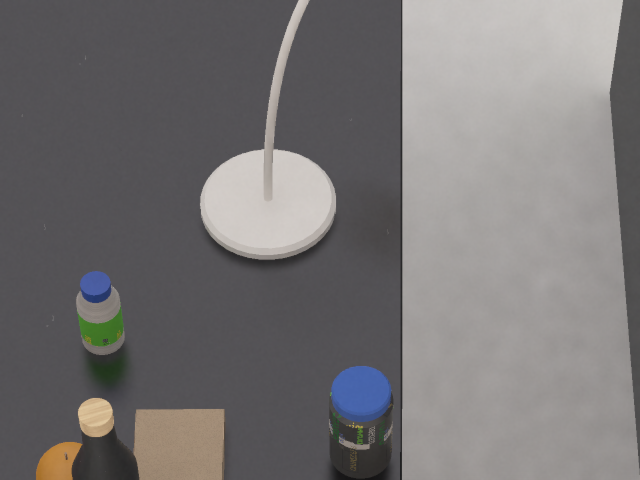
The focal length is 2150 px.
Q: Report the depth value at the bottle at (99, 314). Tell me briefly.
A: Roughly 2.14 m.
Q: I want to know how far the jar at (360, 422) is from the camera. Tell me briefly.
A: Depth: 2.03 m.
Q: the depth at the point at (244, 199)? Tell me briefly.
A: Close to 2.30 m.
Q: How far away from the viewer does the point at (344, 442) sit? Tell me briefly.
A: Looks like 2.05 m.
